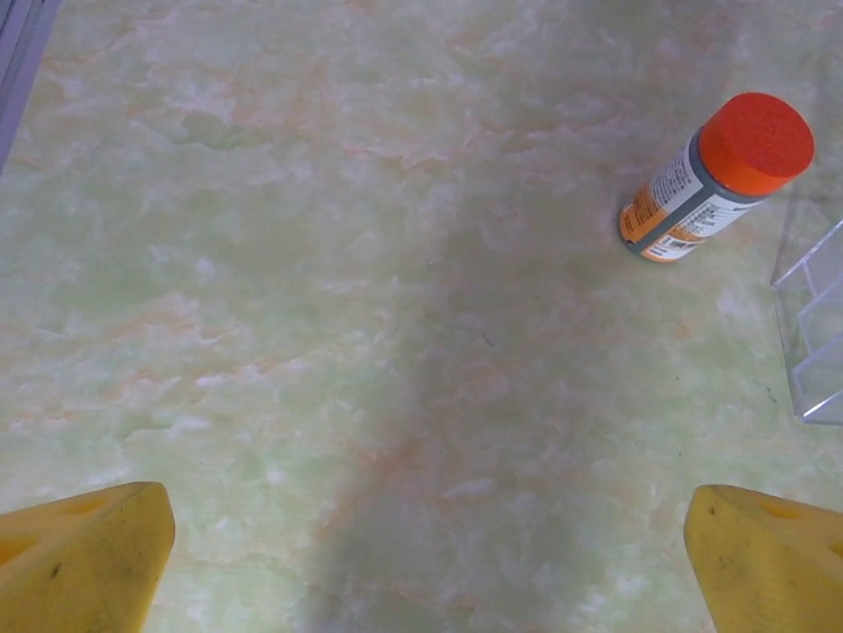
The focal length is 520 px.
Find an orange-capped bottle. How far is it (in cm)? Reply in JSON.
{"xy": [754, 145], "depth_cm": 25.7}
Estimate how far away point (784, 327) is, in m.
0.350
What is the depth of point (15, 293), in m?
0.296
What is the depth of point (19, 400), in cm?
27.9
